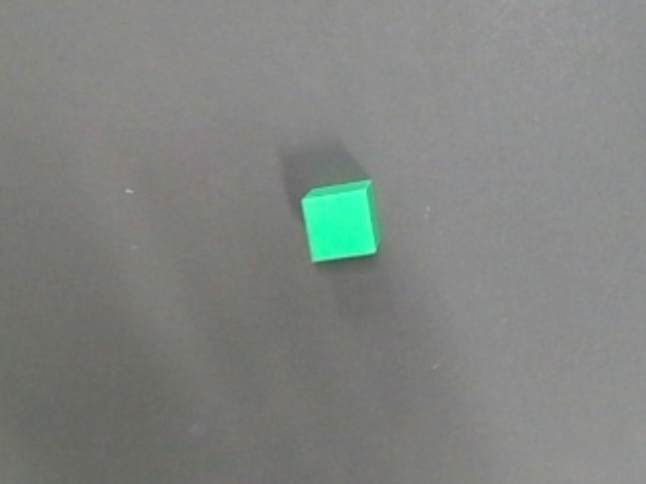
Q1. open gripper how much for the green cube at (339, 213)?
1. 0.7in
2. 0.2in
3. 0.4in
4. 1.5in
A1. 4. 1.5in

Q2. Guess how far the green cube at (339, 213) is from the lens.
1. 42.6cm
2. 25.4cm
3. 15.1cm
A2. 1. 42.6cm

